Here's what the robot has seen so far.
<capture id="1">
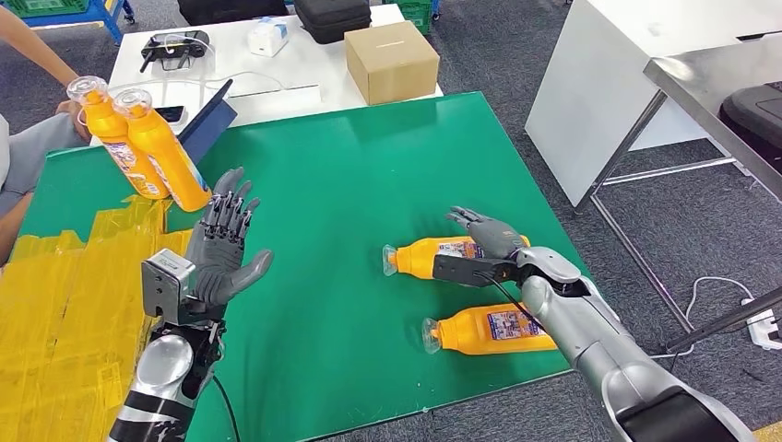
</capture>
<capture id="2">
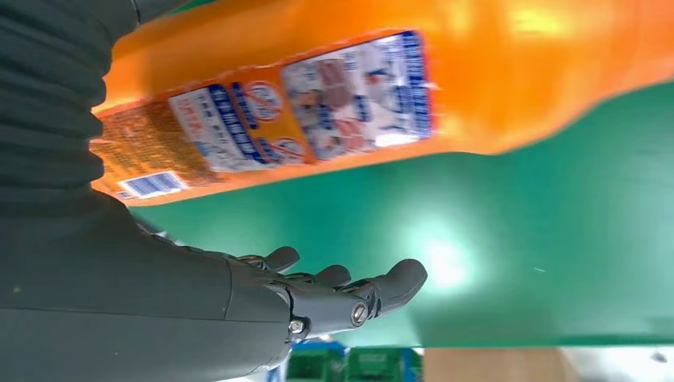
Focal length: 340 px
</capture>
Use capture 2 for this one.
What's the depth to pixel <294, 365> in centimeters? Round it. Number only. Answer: 248
